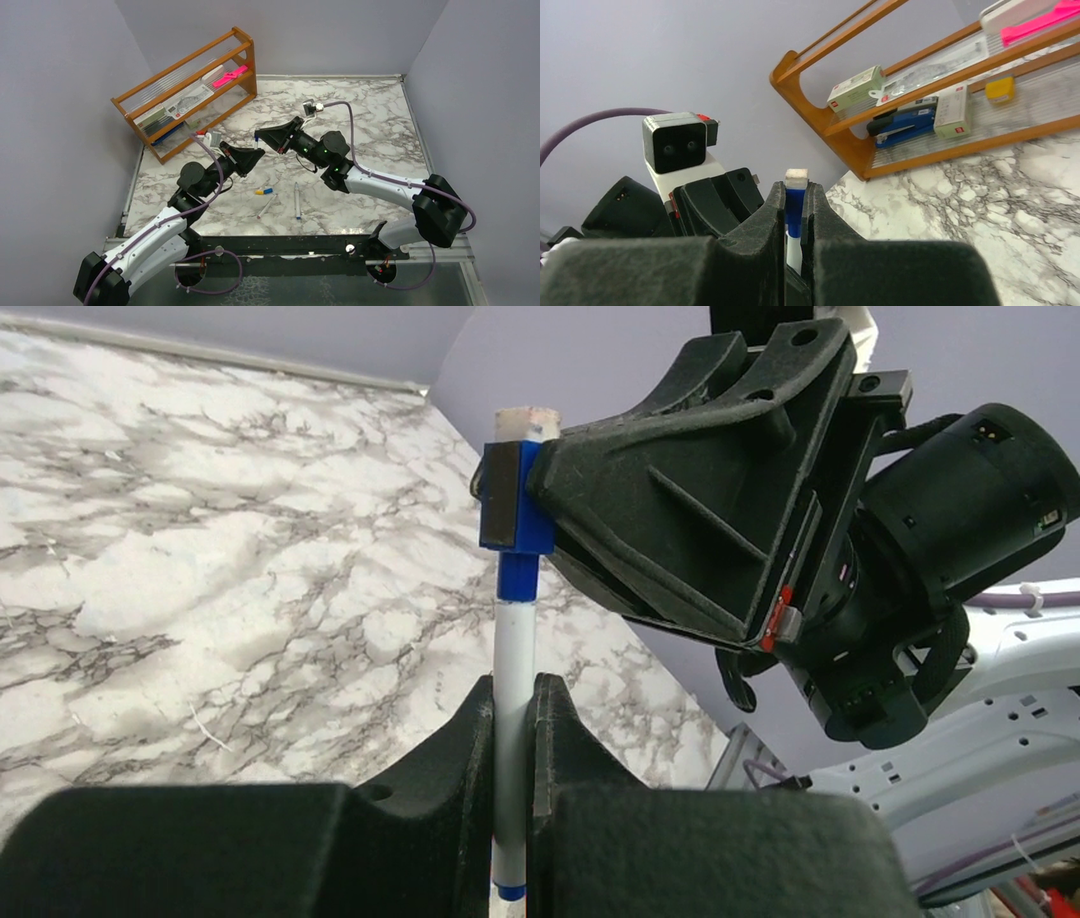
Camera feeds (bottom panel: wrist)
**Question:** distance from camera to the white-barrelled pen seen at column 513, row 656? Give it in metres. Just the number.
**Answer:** 0.117

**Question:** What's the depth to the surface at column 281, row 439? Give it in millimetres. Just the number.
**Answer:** 581

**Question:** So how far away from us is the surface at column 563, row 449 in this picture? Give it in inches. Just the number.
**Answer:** 4.3

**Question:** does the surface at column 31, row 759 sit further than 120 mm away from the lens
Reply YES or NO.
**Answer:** YES.

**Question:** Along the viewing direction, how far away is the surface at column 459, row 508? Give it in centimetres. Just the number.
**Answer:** 72.4

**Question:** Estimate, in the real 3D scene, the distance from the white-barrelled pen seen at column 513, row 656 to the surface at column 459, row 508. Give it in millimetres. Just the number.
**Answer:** 635

